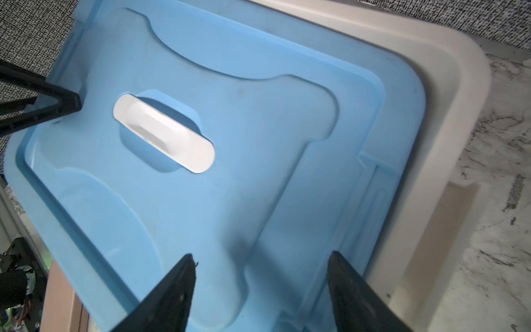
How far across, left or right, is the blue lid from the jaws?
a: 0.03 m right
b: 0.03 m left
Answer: a
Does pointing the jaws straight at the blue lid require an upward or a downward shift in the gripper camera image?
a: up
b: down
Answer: a
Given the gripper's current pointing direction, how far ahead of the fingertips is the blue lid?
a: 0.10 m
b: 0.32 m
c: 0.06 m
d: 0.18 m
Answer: c
